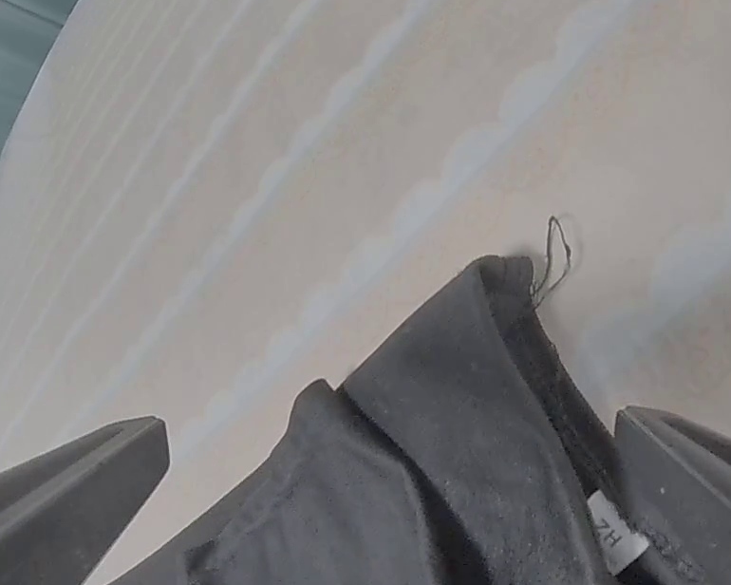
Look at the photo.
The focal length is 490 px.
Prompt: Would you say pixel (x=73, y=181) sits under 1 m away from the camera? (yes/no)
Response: Yes.

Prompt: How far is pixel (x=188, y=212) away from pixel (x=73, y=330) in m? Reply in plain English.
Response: A straight line from pixel (x=188, y=212) to pixel (x=73, y=330) would be 0.215 m long.

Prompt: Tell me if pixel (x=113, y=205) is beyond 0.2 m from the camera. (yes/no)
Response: Yes.

